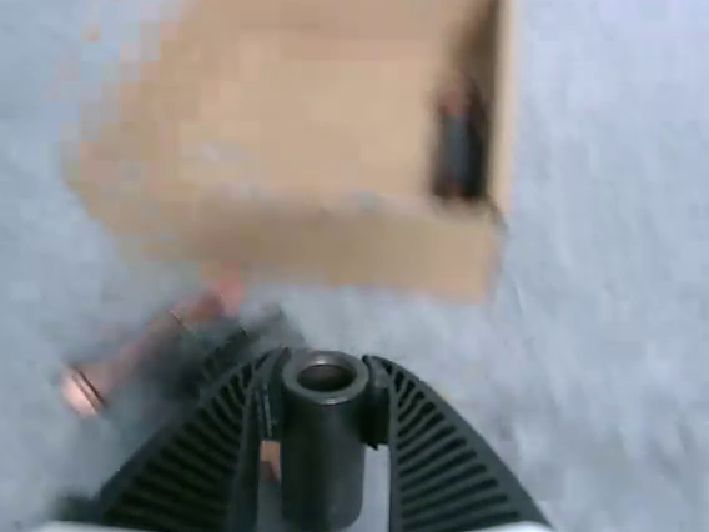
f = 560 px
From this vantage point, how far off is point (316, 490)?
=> 4.7 inches.
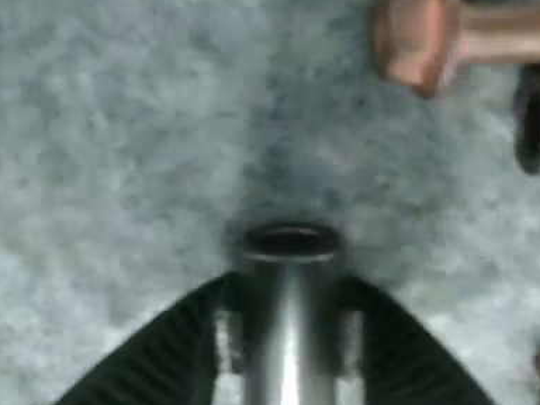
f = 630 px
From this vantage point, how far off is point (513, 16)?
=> 4.1 inches.
